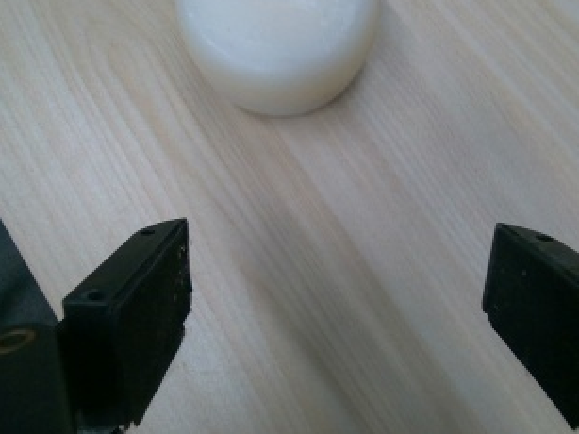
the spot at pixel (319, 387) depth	15 cm.
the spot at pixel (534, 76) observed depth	15 cm.
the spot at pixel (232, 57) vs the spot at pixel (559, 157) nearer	The spot at pixel (232, 57).
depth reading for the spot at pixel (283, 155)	16 cm.
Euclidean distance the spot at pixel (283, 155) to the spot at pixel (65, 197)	9 cm.
